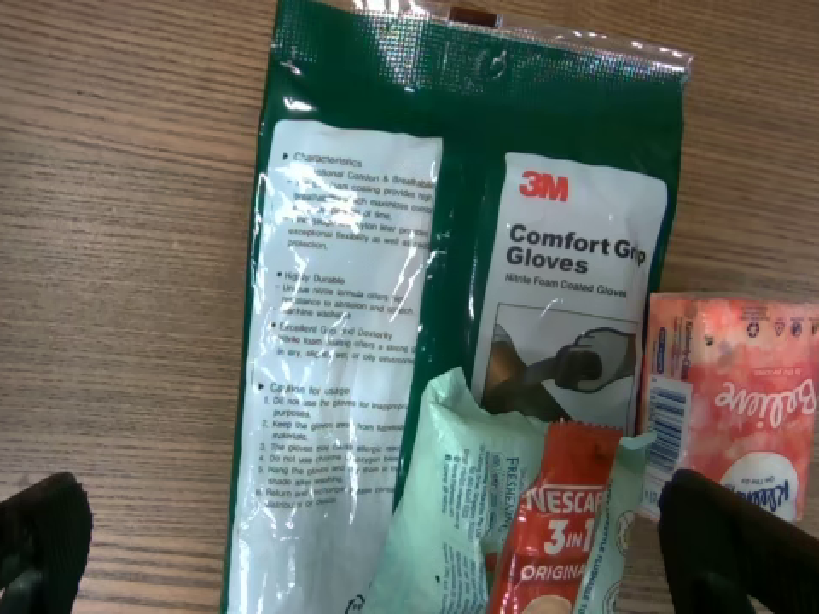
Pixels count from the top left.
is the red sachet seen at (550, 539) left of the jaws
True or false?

False.

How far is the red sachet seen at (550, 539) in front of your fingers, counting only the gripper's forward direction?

0.023 meters.

